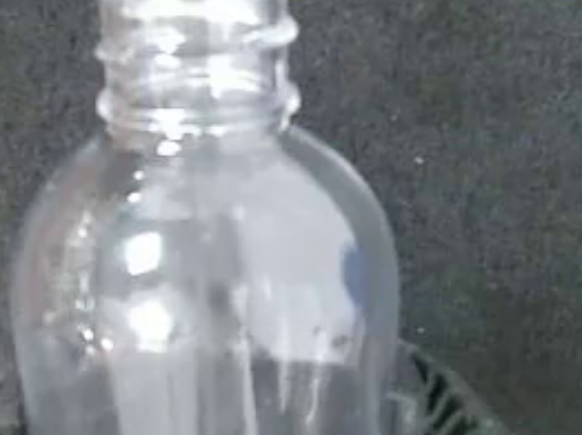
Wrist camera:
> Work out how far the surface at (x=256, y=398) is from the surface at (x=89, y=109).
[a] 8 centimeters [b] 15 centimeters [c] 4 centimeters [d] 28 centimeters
[a] 8 centimeters
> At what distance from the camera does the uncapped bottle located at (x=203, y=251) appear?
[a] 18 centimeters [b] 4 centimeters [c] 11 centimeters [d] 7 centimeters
[c] 11 centimeters
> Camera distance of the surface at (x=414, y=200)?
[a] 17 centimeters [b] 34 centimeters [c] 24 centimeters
[a] 17 centimeters
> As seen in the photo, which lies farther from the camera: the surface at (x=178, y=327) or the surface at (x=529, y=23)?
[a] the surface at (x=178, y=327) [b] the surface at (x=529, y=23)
[b] the surface at (x=529, y=23)
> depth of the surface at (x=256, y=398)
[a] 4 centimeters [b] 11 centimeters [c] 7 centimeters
[b] 11 centimeters
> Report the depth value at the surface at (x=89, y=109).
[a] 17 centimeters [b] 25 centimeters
[a] 17 centimeters
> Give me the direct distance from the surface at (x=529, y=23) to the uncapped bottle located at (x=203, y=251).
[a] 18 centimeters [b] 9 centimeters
[b] 9 centimeters
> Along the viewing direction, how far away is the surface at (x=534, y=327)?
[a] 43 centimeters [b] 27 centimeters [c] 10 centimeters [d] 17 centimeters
[d] 17 centimeters
